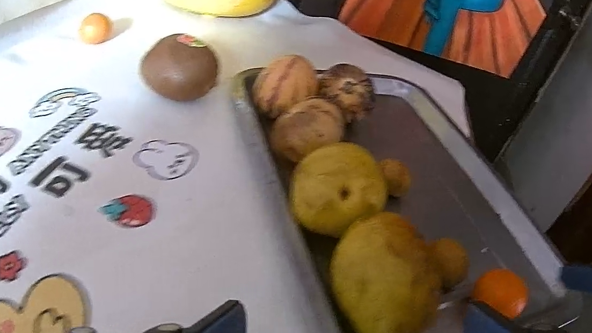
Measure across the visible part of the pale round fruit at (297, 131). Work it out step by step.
Actual span ≈ 5.3 cm
Endpoints: (271, 145), (340, 111)
Span in pixels = √((340 − 271)² + (145 − 111)²) = 77 px
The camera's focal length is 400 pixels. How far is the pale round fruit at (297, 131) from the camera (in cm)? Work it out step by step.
Depth = focal length × actual span ÷ span in pixels = 400 × 5.3 ÷ 77 = 27.5 cm
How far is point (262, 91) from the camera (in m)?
0.30
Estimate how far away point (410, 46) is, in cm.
93.8
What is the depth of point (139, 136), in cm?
24.4
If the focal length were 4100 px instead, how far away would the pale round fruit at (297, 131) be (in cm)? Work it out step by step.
Depth = focal length × actual span ÷ span in pixels = 4100 × 5.3 ÷ 77 = 282.2 cm
